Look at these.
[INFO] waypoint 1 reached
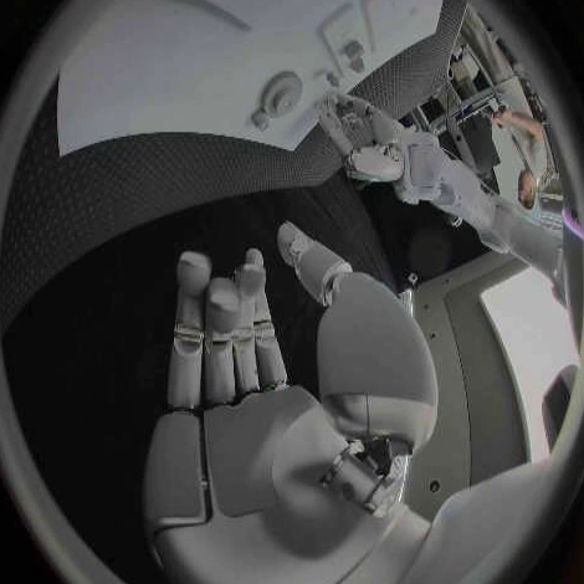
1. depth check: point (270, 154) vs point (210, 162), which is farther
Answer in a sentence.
Of point (270, 154) and point (210, 162), the more remote from the camera is point (270, 154).
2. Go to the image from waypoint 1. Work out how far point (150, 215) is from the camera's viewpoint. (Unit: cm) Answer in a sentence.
The distance from the camera to point (150, 215) is 19.5cm.
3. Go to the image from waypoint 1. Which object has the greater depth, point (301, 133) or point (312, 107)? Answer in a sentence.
Checking point (301, 133) against point (312, 107), the farther from the camera turns out to be point (301, 133).
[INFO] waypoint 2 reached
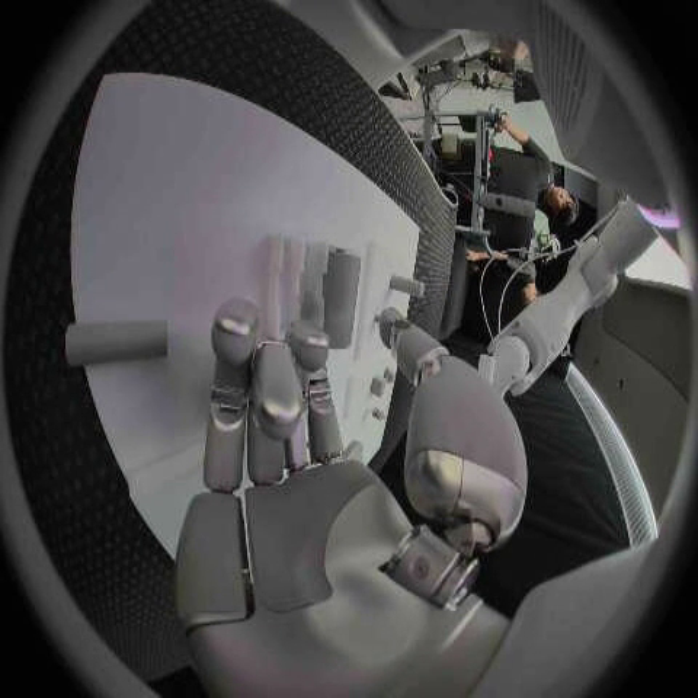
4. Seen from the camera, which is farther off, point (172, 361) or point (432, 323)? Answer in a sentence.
Between point (172, 361) and point (432, 323), the one lying at greater depth is point (432, 323).
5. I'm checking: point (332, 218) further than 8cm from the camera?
yep
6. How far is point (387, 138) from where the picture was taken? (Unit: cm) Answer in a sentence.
Relative to the camera, point (387, 138) sits at a depth of 17.9cm.
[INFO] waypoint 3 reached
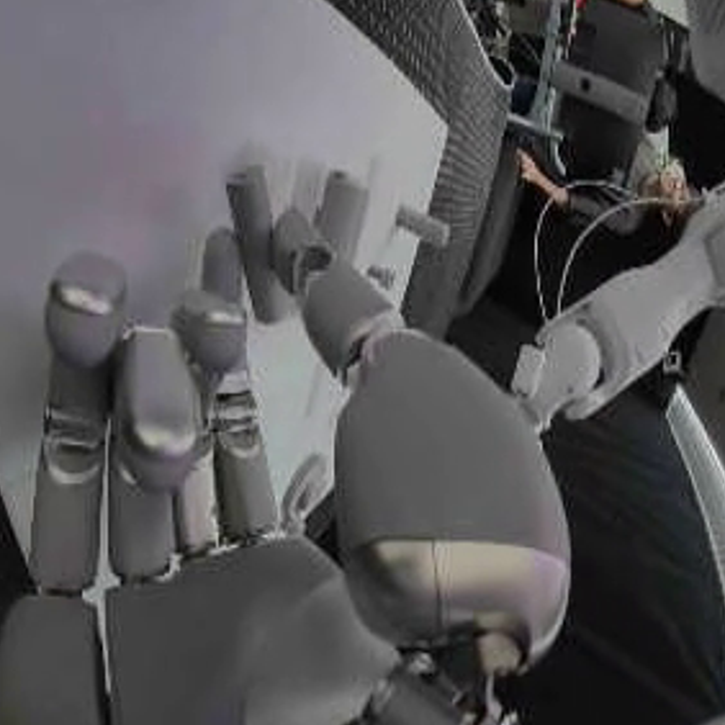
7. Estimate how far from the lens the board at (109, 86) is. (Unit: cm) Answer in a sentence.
The z-distance from the camera to the board at (109, 86) is 7.0cm.
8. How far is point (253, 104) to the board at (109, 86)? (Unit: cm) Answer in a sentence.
Taking depth into account, point (253, 104) and the board at (109, 86) are 6.3cm apart.
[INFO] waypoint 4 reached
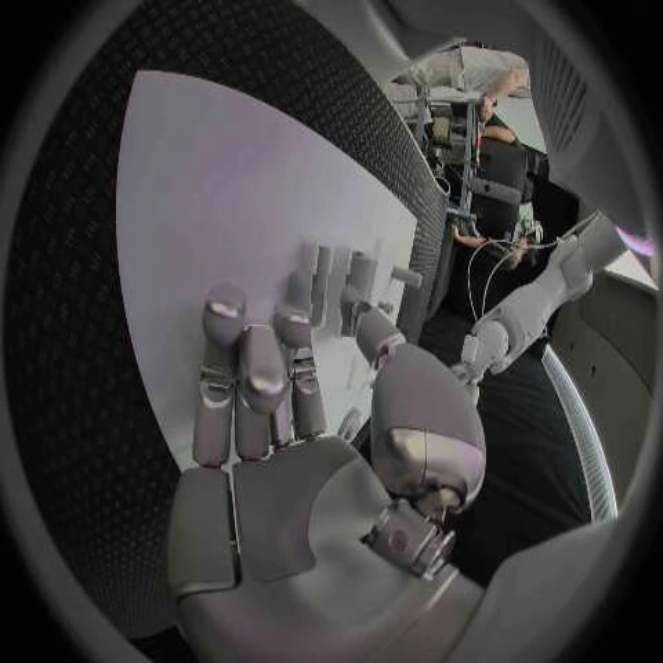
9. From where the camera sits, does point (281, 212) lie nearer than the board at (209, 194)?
nope
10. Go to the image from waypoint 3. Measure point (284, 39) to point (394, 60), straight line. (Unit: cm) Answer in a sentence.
The 3D distance between point (284, 39) and point (394, 60) comes to 11.6cm.
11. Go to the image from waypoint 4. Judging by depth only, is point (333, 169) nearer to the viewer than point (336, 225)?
yep
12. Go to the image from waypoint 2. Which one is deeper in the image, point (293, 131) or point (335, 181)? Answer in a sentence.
Given point (335, 181) and point (293, 131), the farther one from the lens is point (335, 181).
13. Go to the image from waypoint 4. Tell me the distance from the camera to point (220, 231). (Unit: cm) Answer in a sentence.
The z-distance from the camera to point (220, 231) is 8.3cm.
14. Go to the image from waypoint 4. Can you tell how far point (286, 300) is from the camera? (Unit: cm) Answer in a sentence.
The distance between the lens and point (286, 300) is 13.3cm.
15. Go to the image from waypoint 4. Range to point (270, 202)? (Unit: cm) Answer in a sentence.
The photo places point (270, 202) at a depth of 9.9cm.
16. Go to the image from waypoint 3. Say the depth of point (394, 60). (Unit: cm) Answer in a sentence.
As far as I can tell, point (394, 60) is 20.5cm from the camera.
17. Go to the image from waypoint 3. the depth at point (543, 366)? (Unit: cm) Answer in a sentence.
The scene depth at point (543, 366) is 42.7cm.
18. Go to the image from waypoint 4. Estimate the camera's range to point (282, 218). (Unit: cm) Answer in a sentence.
As far as I can tell, point (282, 218) is 10.9cm from the camera.
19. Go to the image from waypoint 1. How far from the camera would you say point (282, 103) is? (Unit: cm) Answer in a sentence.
From the lens, point (282, 103) is about 16.4cm away.
